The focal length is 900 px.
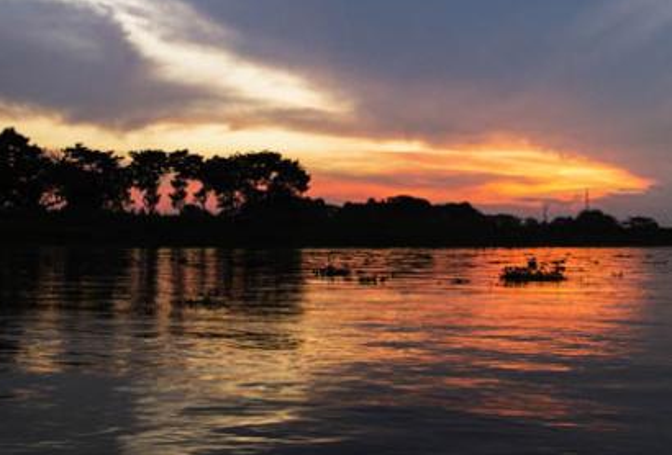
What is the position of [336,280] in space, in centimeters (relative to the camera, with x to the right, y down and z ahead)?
(-14, 350, 6161)

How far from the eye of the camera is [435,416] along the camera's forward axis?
18.0 metres

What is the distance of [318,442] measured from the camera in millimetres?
15287

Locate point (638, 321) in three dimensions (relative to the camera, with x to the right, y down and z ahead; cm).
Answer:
(1190, 364, 3953)

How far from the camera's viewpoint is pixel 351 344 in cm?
2813

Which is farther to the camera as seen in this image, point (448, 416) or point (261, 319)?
point (261, 319)

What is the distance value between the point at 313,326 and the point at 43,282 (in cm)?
2400

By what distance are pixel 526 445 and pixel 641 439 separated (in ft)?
7.28

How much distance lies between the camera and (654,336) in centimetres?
3395

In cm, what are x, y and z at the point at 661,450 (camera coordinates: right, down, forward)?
(506, 350, 1598)

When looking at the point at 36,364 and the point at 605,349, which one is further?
the point at 605,349

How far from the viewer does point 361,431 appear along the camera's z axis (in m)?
16.3

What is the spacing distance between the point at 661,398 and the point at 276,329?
13404mm

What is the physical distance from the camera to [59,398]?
17.6 meters

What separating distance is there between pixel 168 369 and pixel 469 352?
9.75 m

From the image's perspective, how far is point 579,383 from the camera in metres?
22.7

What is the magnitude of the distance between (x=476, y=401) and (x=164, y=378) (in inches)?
263

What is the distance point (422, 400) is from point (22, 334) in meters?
13.5

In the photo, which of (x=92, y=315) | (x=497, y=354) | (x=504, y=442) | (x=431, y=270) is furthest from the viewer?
(x=431, y=270)

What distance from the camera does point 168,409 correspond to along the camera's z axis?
17078mm

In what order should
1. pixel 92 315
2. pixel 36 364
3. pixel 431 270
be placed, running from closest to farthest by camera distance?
pixel 36 364 < pixel 92 315 < pixel 431 270

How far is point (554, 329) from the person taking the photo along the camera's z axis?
117 ft

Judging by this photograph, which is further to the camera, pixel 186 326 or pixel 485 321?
pixel 485 321
